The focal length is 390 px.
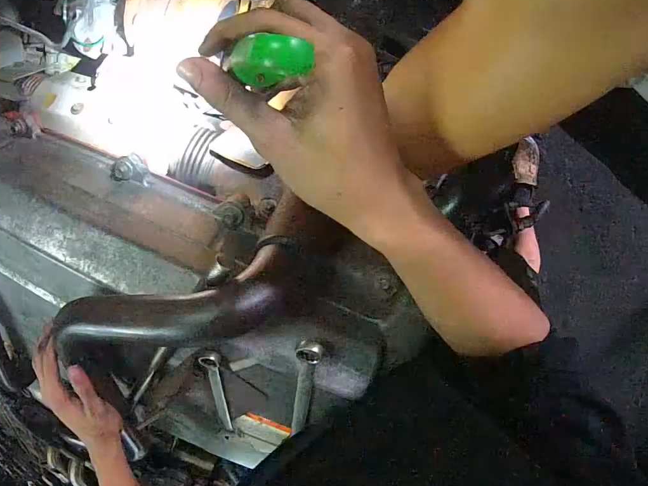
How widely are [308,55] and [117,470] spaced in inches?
17.64

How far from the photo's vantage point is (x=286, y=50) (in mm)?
142

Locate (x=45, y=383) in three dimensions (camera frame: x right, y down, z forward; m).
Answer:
(-0.303, 0.152, 0.327)

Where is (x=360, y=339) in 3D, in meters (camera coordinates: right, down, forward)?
(0.038, 0.097, 0.388)

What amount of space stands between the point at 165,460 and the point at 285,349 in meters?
0.988

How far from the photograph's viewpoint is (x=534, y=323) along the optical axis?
288 millimetres

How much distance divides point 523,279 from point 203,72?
2.178ft

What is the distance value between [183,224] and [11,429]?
3.771ft

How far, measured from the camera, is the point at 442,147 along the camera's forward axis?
0.251 meters

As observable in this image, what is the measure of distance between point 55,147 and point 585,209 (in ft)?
4.411

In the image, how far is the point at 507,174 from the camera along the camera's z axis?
3.449ft

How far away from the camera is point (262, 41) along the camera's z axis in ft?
0.466

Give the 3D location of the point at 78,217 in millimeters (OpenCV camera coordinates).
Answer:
(-250, -30, 342)

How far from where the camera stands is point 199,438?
46.9 centimetres

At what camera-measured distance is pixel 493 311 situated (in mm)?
267

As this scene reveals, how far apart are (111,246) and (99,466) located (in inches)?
9.90

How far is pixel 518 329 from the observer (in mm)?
279

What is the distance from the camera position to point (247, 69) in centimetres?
17.2
